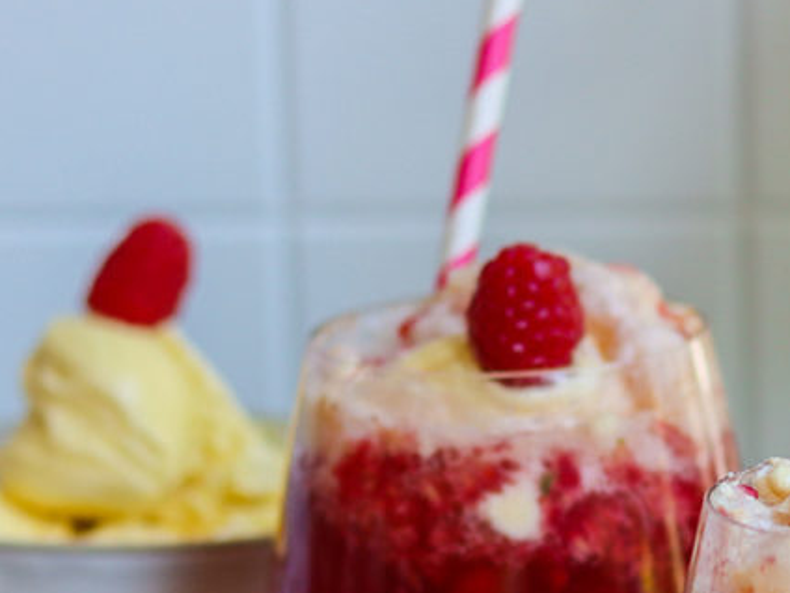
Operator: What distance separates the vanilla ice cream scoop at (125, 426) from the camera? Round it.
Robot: 0.67 m.
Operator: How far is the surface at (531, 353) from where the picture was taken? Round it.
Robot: 0.57 m.
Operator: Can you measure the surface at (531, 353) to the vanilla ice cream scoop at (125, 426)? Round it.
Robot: 0.14 m.
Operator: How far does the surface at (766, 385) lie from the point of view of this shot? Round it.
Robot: 0.79 m.
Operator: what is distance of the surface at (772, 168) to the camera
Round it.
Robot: 0.78 m.
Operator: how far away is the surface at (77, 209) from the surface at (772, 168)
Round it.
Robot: 0.16 m.
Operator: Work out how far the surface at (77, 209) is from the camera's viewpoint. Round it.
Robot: 0.79 m.
